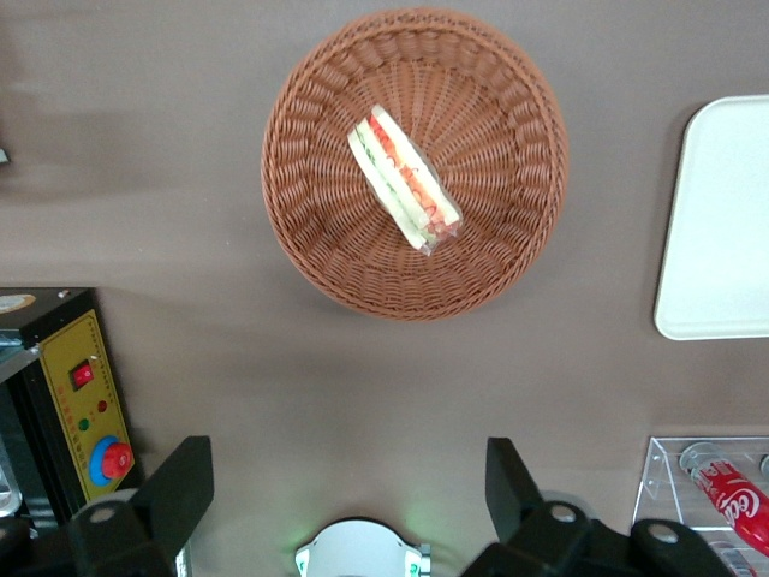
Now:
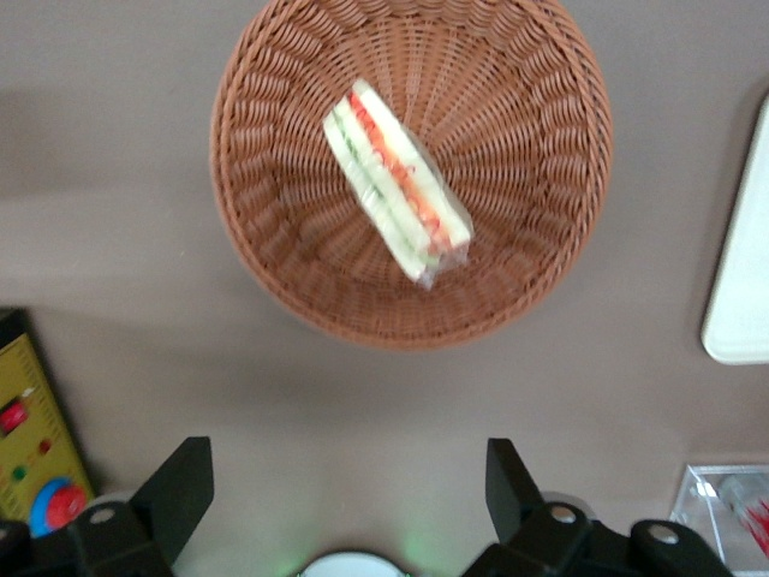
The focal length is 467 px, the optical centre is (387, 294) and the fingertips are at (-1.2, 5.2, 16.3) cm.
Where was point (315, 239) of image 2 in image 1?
[337, 231]
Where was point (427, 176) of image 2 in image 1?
[427, 175]
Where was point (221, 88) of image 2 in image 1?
[274, 109]
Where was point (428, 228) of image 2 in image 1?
[428, 211]
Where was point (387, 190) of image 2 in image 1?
[397, 185]
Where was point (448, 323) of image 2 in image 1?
[444, 299]
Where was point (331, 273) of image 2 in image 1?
[348, 259]
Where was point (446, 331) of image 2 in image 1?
[442, 305]
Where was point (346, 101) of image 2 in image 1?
[366, 121]
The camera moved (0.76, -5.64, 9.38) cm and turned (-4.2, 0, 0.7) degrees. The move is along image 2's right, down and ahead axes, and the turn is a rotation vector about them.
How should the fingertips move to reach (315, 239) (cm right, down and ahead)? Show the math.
Same point in image 1: (337, 231)
Lens distortion: small
With the camera's turn undone = (337, 231) rotated by (4.2, 0, -0.7) degrees = (335, 196)
Shift in y = 196 - 239 = -43 px
Pixels from centre = 196 - 294 = -98 px
Depth = (focal length * move down - pixels from centre * move ahead) / shift = (467 * (-5.64) - (-98) * 9.38) / (-43) = (-2633.88 - (-919.24)) / (-43) = -1714.64 / (-43) = 39.9 cm
Right of the camera = (x - centre x) * depth / focal length = (315 - 387) * 39.9 / 467 = -6.2 cm
Down from the camera = (y - centre y) * depth / focal length = (239 - 294) * 39.9 / 467 = -4.7 cm
From the fingertips = (right, down, depth) - fingertips = (-6.2, -4.7, 39.9) - (-1.2, 5.2, 16.3) = (-5.0, -9.9, 23.6) cm
Between the fingers? no
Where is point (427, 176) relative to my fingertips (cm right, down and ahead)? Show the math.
Same point in image 1: (427, 175)
Lens distortion: small
With the camera's turn undone = (427, 175) rotated by (4.2, 0, -0.7) degrees = (426, 137)
Shift in y = 137 - 176 = -39 px
Pixels from centre = 137 - 294 = -157 px
Depth = (focal length * move down - pixels from centre * move ahead) / shift = (467 * (-5.64) - (-157) * 9.38) / (-39) = (-2633.88 - (-1472.66)) / (-39) = -1161.22 / (-39) = 29.8 cm
Right of the camera = (x - centre x) * depth / focal length = (427 - 387) * 29.8 / 467 = 2.6 cm
Down from the camera = (y - centre y) * depth / focal length = (176 - 294) * 29.8 / 467 = -7.5 cm
From the fingertips = (right, down, depth) - fingertips = (2.6, -7.5, 29.8) - (-1.2, 5.2, 16.3) = (3.8, -12.7, 13.5) cm
Between the fingers? no
